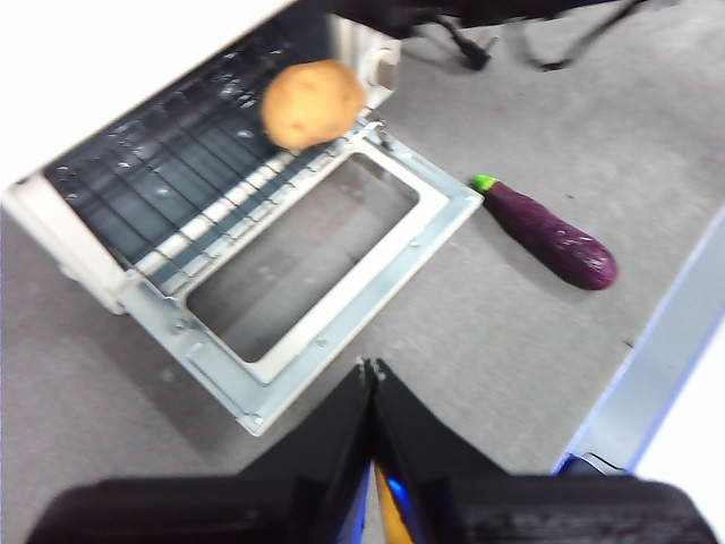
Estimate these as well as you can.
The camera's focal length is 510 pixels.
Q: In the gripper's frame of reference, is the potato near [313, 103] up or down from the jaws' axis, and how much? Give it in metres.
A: Shift 0.054 metres up.
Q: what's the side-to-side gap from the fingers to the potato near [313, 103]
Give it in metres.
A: It's 0.046 metres to the left.
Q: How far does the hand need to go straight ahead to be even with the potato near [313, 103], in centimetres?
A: 32.1 centimetres more.
